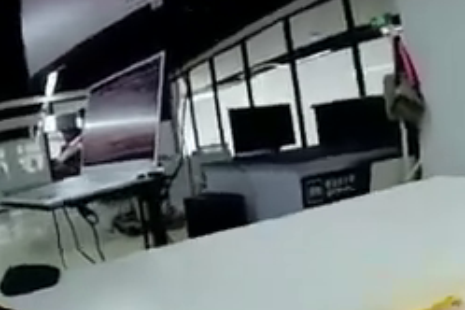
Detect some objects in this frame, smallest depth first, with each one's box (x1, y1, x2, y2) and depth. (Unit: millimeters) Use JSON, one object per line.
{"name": "laptop", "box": [2, 52, 164, 209], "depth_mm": 867}
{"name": "black computer monitor", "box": [82, 52, 164, 166], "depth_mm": 867}
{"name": "gray desk", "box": [204, 148, 402, 222], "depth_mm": 2375}
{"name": "black computer monitor", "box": [228, 105, 295, 155], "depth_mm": 3017}
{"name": "black computer monitor", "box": [314, 95, 402, 149], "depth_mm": 3348}

